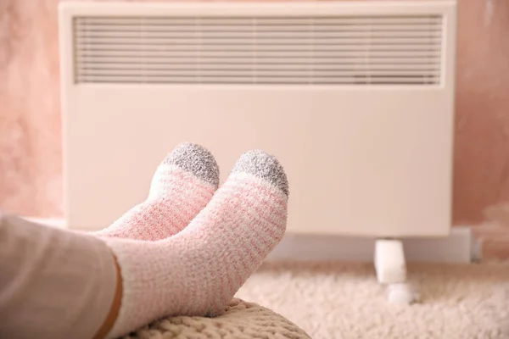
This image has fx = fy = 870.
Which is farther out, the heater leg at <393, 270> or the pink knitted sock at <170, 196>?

the heater leg

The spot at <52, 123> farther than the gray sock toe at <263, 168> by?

approximately 2.4 feet

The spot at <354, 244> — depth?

approximately 5.9 feet

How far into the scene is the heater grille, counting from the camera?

approximately 5.3 feet

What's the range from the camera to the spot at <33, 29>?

approximately 6.1 feet

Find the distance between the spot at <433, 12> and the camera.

approximately 5.1 feet

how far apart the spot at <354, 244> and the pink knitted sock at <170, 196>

approximately 2.5 feet

